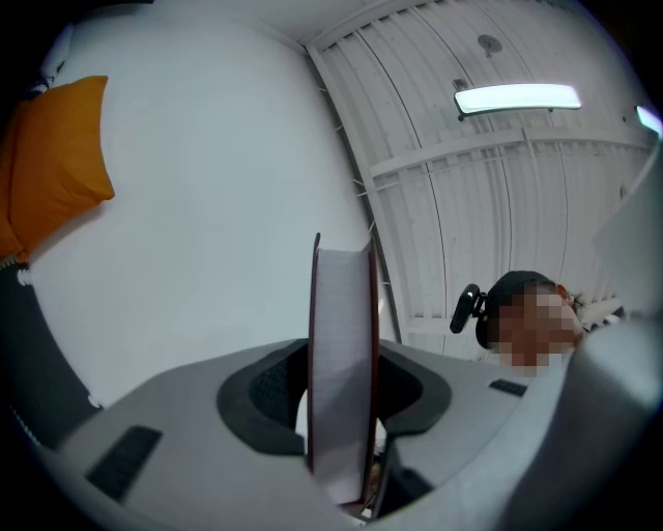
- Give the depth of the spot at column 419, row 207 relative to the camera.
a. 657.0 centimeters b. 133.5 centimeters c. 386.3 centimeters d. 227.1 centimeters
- b. 133.5 centimeters
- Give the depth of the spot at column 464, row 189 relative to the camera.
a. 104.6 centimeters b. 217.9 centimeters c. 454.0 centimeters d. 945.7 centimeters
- a. 104.6 centimeters
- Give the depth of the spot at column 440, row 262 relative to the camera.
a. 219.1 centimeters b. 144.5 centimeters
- b. 144.5 centimeters
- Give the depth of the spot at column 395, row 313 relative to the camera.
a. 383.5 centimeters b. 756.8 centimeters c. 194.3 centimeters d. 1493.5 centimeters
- c. 194.3 centimeters
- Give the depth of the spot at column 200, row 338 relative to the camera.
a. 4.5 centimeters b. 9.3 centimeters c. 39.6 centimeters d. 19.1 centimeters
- c. 39.6 centimeters
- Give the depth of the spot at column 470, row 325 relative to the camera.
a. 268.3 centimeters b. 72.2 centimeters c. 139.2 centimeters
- c. 139.2 centimeters
